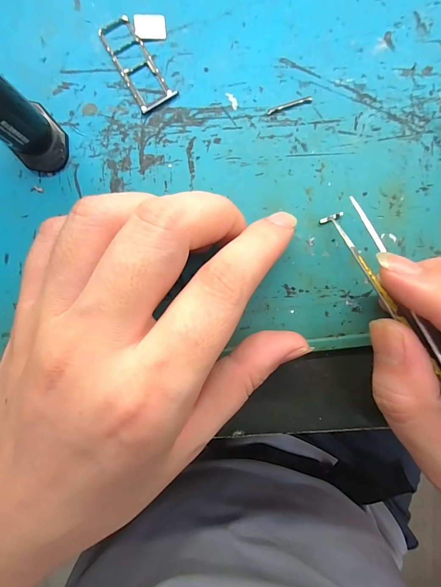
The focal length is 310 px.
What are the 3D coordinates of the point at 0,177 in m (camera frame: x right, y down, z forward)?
(-0.095, -0.050, 0.133)

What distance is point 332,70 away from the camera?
0.135 meters

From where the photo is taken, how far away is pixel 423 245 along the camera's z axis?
0.140 metres

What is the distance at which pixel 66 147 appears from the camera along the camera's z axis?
0.434 feet

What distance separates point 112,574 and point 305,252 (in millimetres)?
289

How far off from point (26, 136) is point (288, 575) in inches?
11.57

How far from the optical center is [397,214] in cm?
13.9

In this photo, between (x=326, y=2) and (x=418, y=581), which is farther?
(x=418, y=581)

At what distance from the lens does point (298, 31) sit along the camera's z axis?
5.23 inches

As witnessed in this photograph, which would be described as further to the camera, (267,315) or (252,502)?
(252,502)

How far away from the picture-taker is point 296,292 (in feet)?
0.460

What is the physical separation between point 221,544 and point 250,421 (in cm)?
15.2

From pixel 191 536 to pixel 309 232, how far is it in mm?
246

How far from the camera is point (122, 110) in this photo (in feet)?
0.437

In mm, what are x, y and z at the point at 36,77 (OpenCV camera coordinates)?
(-78, -91, 130)

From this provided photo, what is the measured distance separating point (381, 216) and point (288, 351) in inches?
3.00

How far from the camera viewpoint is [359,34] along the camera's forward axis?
0.134 m

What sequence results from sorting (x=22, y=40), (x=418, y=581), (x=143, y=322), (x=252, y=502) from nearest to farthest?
1. (x=143, y=322)
2. (x=22, y=40)
3. (x=252, y=502)
4. (x=418, y=581)

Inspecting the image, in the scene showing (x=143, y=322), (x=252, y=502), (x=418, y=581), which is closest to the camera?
(x=143, y=322)

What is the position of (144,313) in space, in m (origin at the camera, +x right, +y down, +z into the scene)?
(-0.023, 0.006, 0.093)

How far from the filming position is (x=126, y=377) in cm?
8.3

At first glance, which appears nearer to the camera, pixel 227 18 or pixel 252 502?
pixel 227 18

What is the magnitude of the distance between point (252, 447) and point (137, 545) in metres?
0.132
